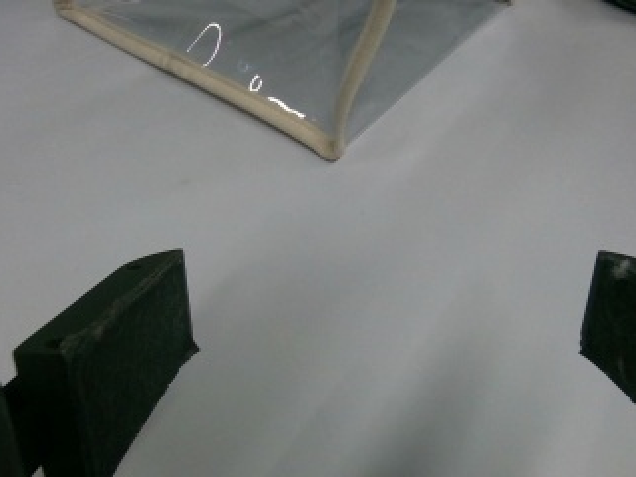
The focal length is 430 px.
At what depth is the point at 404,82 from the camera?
0.834 feet

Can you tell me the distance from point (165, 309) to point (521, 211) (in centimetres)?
17.3

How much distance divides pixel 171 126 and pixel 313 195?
0.082 meters

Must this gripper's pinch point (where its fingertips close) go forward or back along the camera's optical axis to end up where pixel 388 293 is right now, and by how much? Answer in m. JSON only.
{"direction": "forward", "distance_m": 0.056}

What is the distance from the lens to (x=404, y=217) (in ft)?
0.630

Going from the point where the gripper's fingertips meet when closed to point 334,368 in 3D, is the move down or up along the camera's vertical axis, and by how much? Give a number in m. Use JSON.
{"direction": "down", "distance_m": 0.038}

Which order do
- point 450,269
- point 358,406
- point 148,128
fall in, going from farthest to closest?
point 148,128
point 450,269
point 358,406

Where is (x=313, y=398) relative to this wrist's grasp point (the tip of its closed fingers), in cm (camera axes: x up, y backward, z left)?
(-4.6, -3.0, 1.9)

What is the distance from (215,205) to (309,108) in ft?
0.268

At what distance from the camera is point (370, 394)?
14.4 centimetres

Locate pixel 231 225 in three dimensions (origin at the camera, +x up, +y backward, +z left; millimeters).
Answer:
(5, -183, 36)

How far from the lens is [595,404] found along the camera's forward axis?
0.476 feet

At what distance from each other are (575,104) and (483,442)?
21.9cm

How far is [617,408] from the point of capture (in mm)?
144

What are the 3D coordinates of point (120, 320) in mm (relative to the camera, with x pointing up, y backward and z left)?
(-13, -70, 31)

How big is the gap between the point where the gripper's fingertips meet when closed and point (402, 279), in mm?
63

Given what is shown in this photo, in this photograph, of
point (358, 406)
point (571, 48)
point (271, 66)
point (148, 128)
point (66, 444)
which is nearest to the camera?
point (66, 444)

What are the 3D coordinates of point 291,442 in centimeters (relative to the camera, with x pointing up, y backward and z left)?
(-6.3, -13.3, 0.8)

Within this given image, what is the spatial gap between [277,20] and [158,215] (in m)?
0.174

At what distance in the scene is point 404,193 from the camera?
200 millimetres

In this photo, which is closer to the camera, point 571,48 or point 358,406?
point 358,406

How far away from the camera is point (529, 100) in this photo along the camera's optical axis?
0.253 meters

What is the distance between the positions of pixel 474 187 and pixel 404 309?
79 millimetres

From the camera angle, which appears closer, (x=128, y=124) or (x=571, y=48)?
(x=128, y=124)

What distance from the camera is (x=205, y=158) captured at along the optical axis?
8.10 inches

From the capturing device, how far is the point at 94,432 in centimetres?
6.3

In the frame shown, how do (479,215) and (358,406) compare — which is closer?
(358,406)
